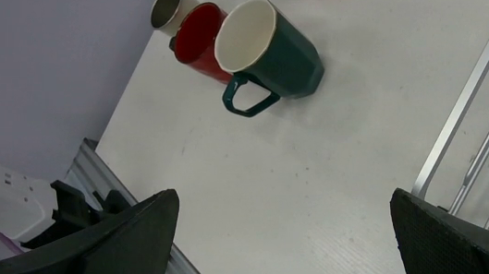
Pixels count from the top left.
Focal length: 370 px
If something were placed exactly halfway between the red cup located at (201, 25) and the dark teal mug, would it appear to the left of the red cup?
no
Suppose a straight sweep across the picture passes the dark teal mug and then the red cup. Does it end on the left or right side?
left
